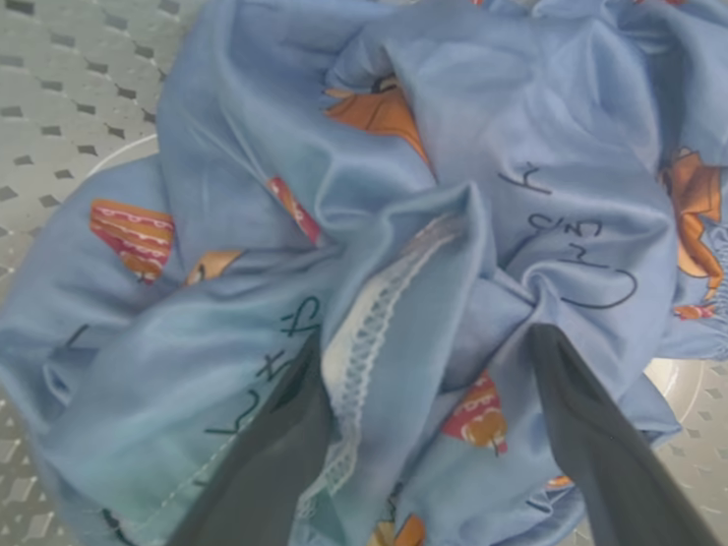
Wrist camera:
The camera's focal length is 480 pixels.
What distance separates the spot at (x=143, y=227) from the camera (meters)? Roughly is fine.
The depth is 0.12 m.

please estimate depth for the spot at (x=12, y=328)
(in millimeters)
Its depth is about 115 mm.

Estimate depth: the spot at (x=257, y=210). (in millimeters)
The depth is 115 mm.

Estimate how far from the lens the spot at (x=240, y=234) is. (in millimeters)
Close to 116 mm.

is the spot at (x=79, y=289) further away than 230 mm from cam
No.

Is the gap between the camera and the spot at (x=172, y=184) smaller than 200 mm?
Yes.

